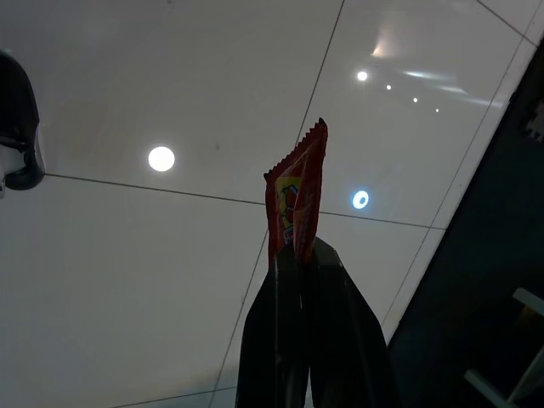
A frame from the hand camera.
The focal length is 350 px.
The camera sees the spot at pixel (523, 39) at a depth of 940mm.
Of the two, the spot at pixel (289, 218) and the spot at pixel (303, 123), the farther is the spot at pixel (303, 123).
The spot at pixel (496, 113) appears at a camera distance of 1015mm.
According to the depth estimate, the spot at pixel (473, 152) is 1040mm from the camera.
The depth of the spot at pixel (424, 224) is 1071mm.
